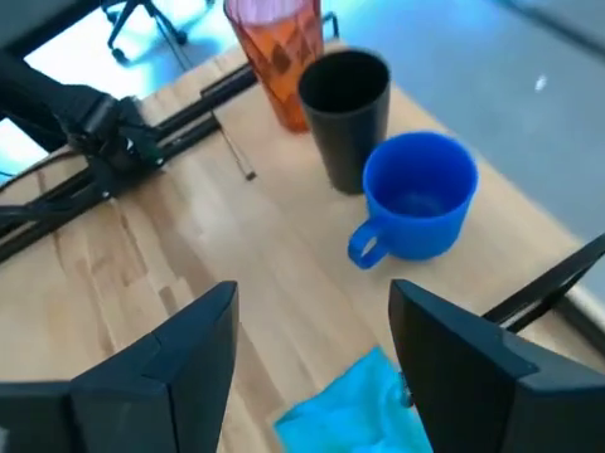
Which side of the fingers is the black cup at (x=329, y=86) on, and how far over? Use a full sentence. The lateral move that lines the hand up with the black cup at (x=329, y=86) is 4.7 centimeters to the right.
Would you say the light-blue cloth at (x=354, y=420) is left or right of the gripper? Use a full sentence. To center on the light-blue cloth at (x=354, y=420), the arm must translate right.
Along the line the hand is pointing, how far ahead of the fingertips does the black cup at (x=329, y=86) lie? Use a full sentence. Only counting the approach direction, the black cup at (x=329, y=86) is forward of the fingertip plane by 39.7 centimeters.
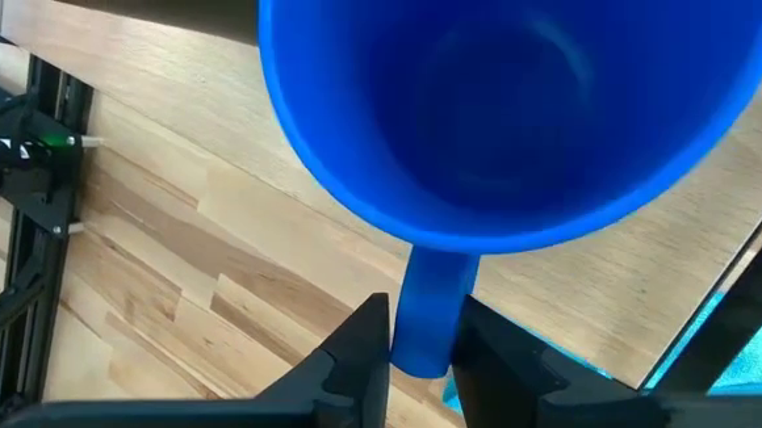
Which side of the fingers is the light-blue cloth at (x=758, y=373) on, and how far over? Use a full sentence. The lateral move that lines the hand up with the light-blue cloth at (x=758, y=373) is 21.5 centimeters to the right.
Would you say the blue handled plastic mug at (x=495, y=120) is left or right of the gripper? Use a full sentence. To center on the blue handled plastic mug at (x=495, y=120), the arm must translate right.
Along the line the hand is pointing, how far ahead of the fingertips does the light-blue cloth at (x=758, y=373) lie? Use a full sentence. Only counting the approach direction, the light-blue cloth at (x=758, y=373) is forward of the fingertip plane by 11.3 centimeters.
